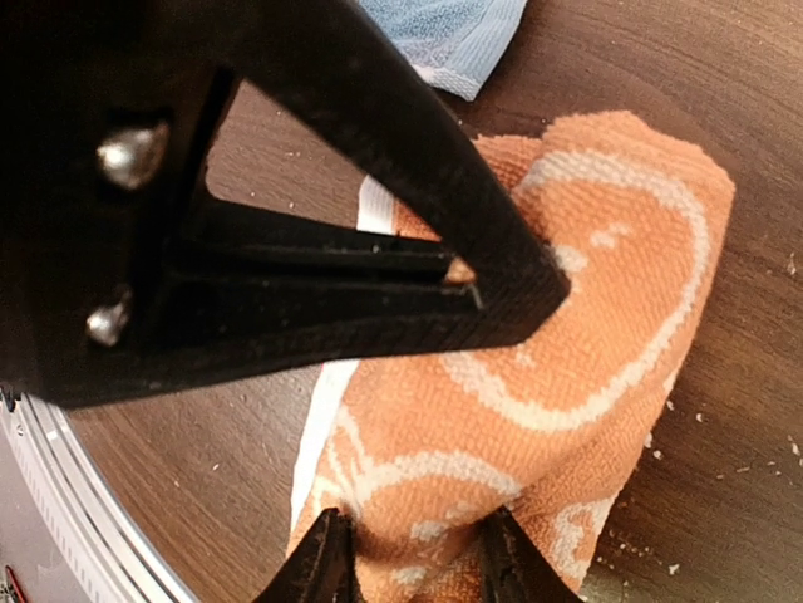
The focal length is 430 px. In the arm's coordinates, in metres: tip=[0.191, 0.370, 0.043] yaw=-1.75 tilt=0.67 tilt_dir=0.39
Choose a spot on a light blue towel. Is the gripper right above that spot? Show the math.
Light blue towel: pixel (439, 32)
Where the gripper would land: (414, 527)
Offset right in the image ≈ 0.004 m
Offset up in the image ≈ 0.155 m
Image right, in the arm's axes = (cos(yaw), sin(yaw)) = (cos(-1.75), sin(-1.75)) = (-0.178, -0.984)
Image up, in the arm's axes = (-sin(yaw), cos(yaw)) = (0.984, -0.178)
Move = offset right · image right + offset up · image up = 0.004 · (-0.178, -0.984) + 0.155 · (0.984, -0.178) = (0.152, -0.032) m
Goal = tip + move = (0.191, 0.370) + (0.152, -0.032) = (0.343, 0.338) m
Length of the move = √(0.152² + (-0.032)²) = 0.155 m
Lined up (within 0.02 m)? 0.155 ≥ 0.02, so no
